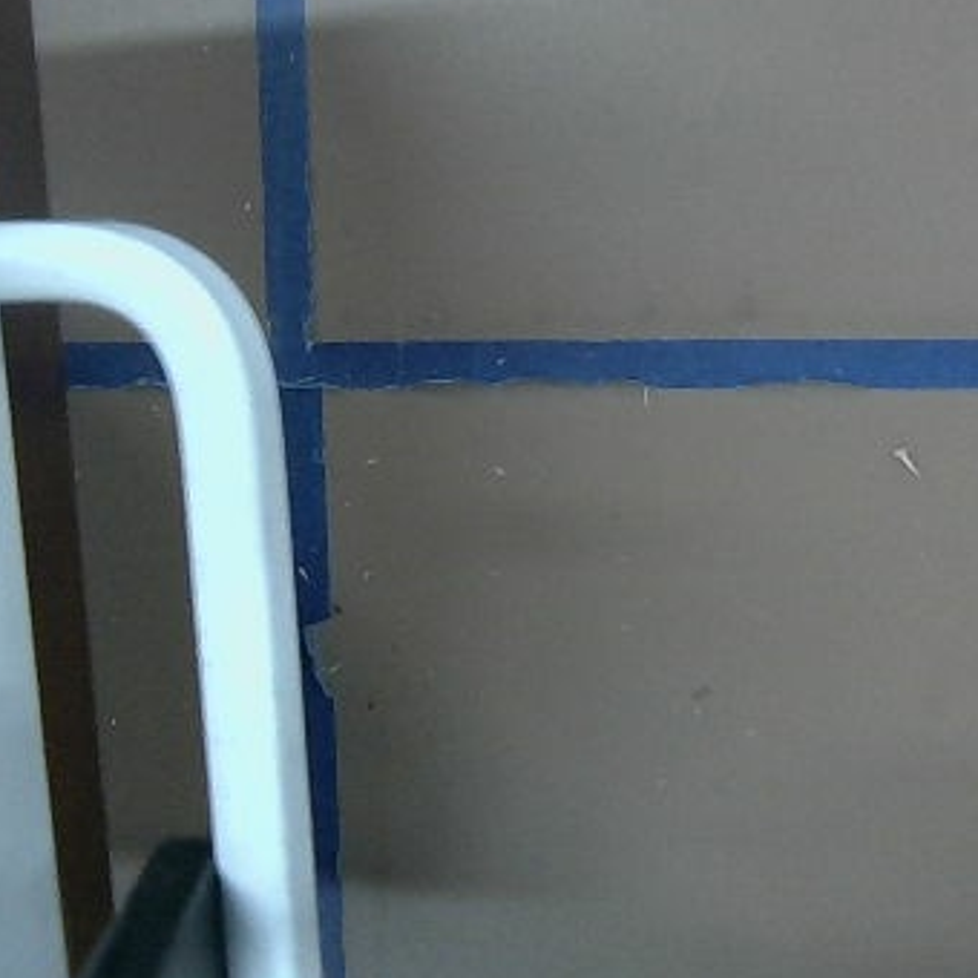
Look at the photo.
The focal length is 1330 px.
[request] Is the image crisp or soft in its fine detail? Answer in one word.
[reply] Soft
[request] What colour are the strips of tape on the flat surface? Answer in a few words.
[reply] Blue
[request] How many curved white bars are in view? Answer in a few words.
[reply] Just one
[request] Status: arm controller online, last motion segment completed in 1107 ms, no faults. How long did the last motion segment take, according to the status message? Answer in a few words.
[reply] 1107 ms
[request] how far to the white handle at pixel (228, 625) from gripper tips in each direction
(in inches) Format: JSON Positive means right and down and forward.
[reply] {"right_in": -1.7, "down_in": -1.4, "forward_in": -0.8}
